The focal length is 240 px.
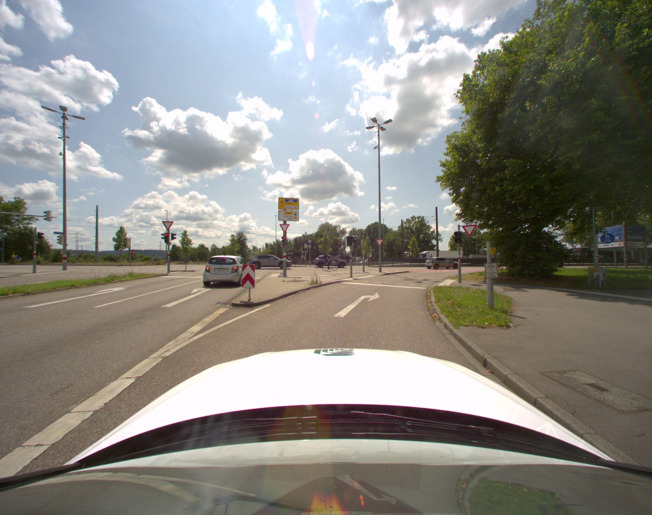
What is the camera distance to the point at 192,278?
15.6 m

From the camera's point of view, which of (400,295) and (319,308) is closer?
(319,308)

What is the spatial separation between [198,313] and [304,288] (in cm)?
515

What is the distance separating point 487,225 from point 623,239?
19.0 meters

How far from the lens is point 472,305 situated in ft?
23.4

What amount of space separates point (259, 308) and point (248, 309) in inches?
20.3

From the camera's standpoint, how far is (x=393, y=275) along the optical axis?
2058cm

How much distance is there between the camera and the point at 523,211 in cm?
1542

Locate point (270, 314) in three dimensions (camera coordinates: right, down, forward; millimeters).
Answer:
(-1604, 1529, 6497)

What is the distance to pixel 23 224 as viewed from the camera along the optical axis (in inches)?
2043

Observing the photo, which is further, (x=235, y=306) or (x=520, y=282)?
(x=520, y=282)

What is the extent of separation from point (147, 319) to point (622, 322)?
11.1m

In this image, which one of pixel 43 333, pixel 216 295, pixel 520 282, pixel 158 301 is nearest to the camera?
pixel 43 333

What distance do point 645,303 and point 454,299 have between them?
641 centimetres

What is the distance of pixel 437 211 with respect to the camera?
122 feet

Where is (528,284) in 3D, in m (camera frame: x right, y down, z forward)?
(12.21, 1.71, 15.09)

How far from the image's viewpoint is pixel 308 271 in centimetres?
2381

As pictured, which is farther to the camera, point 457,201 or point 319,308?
point 457,201

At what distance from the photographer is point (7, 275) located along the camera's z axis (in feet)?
60.9

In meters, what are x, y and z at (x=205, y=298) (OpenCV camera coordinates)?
(-4.46, 1.51, 8.74)

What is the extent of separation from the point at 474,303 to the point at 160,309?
893 cm

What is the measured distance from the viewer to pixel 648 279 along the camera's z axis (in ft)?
53.2

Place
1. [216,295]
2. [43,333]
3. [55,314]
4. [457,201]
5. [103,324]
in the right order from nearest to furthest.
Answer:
[43,333]
[103,324]
[55,314]
[216,295]
[457,201]
